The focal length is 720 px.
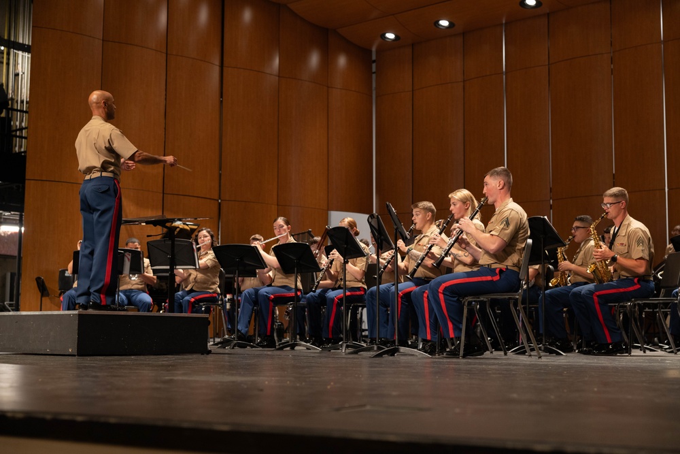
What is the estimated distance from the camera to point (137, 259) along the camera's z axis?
254 inches

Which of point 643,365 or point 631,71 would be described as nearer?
point 643,365

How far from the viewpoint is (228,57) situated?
8.88 meters

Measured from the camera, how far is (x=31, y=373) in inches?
85.3

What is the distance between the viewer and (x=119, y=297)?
22.1ft

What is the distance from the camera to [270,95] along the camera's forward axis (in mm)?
9180

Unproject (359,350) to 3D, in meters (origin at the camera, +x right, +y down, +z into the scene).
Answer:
(0.13, 0.85, 4.90)

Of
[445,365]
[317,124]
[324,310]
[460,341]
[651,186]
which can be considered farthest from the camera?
[317,124]

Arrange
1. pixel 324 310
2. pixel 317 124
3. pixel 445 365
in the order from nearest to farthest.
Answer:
pixel 445 365, pixel 324 310, pixel 317 124

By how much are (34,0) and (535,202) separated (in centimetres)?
623

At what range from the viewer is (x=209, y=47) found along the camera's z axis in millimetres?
8727

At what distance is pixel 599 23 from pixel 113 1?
572cm

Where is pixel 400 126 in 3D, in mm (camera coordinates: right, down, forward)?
(850, -1422, 10117)

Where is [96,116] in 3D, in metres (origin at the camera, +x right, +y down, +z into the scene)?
(-1.45, -0.66, 4.25)

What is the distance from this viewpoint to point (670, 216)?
802 centimetres

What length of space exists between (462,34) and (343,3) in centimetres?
180

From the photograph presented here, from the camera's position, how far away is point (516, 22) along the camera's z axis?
30.7ft

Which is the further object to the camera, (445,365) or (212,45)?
(212,45)

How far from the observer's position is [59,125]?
752 centimetres

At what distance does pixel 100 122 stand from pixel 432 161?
6.25m

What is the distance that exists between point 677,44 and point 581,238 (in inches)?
133

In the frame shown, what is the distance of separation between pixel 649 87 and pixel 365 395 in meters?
7.90
